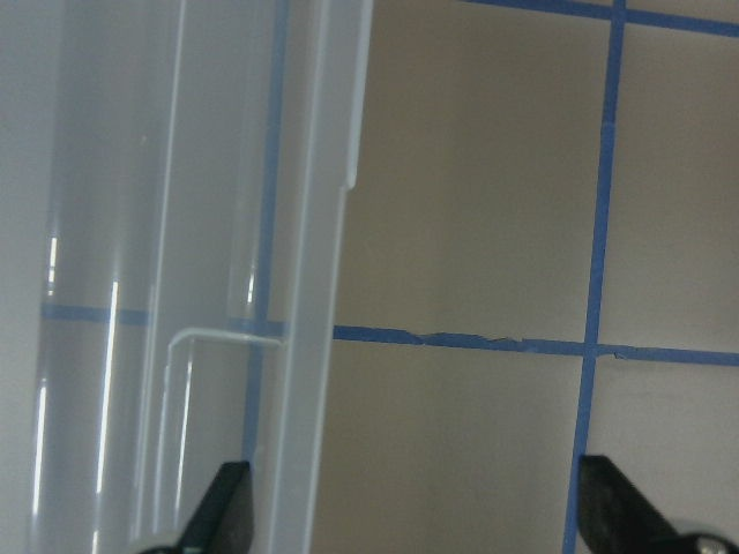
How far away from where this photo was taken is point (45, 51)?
34.9 cm

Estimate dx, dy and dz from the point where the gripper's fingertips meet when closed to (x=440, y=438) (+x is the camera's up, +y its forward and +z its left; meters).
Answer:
(-0.059, 0.228, -0.038)

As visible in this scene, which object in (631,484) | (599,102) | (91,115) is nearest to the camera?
(631,484)

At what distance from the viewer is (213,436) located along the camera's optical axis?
374 mm

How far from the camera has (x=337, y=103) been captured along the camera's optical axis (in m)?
0.368

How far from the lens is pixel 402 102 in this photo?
1.220 feet

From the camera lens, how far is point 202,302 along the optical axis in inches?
14.48

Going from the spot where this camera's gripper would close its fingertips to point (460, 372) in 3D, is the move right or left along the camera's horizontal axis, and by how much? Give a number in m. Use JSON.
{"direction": "right", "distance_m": 0.052}

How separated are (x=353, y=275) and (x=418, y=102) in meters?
0.128

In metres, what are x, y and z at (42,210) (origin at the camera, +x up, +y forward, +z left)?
(0.044, 0.355, 0.219)

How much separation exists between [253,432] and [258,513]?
59 mm

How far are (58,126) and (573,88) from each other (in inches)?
13.89

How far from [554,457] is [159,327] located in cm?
29.8

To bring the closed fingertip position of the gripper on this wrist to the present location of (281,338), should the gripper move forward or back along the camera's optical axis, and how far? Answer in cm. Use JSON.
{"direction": "forward", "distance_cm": 21.4}

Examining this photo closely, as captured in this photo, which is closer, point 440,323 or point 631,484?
point 631,484

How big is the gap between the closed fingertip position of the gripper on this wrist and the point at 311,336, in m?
0.223

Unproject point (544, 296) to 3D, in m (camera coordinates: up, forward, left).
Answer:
(-0.014, 0.389, -0.125)

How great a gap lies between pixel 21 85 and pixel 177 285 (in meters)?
0.164

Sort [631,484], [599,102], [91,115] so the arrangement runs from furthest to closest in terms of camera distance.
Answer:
[599,102] → [91,115] → [631,484]

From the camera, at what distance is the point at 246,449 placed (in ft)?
1.235

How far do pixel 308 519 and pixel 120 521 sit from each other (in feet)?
0.427

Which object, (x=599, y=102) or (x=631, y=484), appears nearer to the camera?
(x=631, y=484)

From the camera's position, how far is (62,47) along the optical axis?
13.77 inches

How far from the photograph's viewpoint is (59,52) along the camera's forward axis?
0.350m

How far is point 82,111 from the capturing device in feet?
1.160

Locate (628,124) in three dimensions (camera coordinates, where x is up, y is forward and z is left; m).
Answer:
(0.110, 0.387, -0.185)

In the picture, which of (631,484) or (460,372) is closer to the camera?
(631,484)
